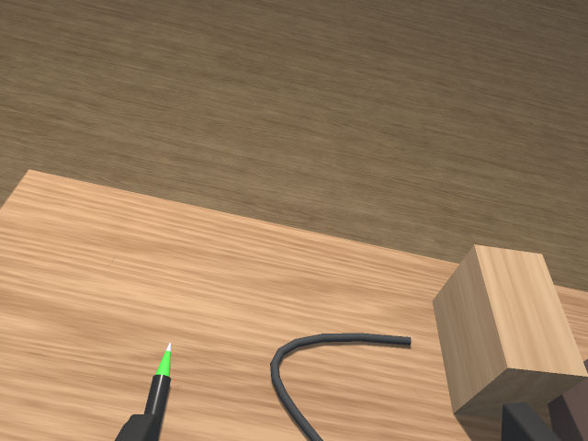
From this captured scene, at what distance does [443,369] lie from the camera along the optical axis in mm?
303

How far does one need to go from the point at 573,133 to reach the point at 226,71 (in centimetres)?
140.7

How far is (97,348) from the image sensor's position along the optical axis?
0.273 m

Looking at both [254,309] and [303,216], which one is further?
[303,216]

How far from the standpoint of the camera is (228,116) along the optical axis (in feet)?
5.509

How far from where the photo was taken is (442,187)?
1641 mm

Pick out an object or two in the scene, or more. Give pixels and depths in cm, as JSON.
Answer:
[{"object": "block", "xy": [504, 333], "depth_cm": 25.2}]

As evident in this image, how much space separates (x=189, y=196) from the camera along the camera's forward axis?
1.416 meters

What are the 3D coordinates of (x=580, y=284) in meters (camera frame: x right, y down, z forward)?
(0.848, 0.189, 1.471)

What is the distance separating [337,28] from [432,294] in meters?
2.092

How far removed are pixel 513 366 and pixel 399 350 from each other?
0.258 ft

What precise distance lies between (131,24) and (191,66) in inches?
13.47

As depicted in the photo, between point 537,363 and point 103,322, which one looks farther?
point 103,322

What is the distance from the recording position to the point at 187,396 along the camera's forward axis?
0.265 meters

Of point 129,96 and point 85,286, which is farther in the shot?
point 129,96

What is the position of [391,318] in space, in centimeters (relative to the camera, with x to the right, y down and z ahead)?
(6.3, 6.3, 32.1)

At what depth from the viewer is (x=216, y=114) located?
1.674 m

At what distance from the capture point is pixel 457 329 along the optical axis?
0.968 feet
